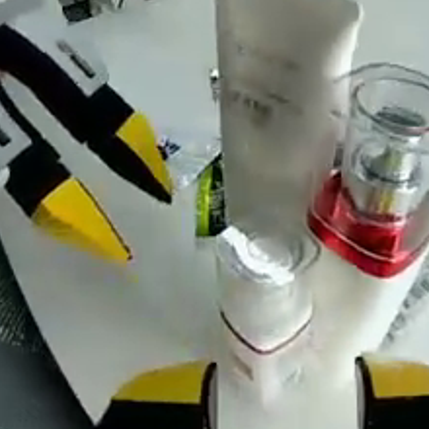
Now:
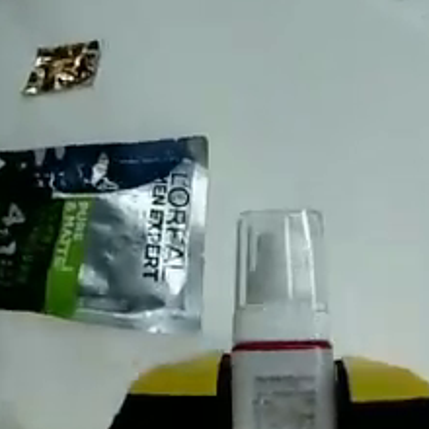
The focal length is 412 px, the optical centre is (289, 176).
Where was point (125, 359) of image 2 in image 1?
hidden
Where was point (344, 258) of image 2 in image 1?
out of view
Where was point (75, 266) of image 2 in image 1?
hidden
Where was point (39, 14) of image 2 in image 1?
[187, 44]
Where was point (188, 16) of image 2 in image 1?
hidden
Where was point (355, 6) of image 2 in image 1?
out of view
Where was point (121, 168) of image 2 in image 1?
hidden
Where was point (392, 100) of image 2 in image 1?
out of view
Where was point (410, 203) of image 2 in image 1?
out of view
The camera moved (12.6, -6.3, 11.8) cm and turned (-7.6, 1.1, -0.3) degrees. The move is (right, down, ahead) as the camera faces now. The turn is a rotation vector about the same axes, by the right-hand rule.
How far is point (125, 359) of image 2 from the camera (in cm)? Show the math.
In image 1: hidden, so can't triangulate
Estimated depth ~ 15.9 cm
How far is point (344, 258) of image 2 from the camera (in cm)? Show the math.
In image 1: out of view, so can't triangulate
Estimated depth ~ 20.2 cm
